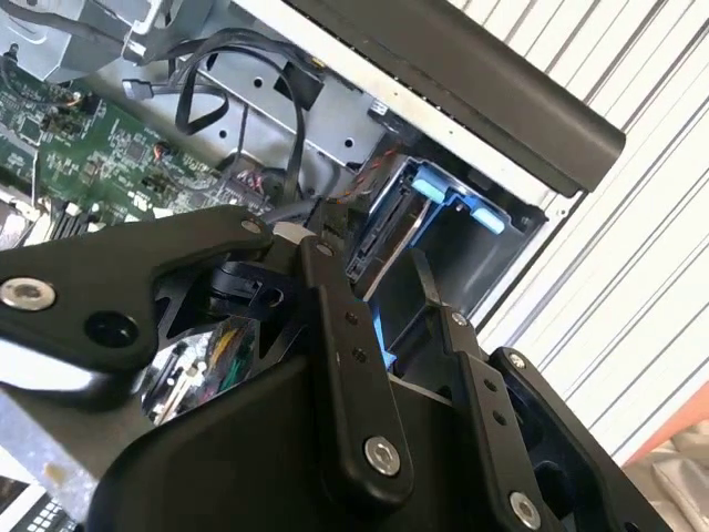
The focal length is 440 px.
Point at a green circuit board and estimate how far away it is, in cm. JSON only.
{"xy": [100, 165], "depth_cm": 33.8}
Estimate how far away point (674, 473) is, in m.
0.555
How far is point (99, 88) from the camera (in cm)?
32.9
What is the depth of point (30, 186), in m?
0.342
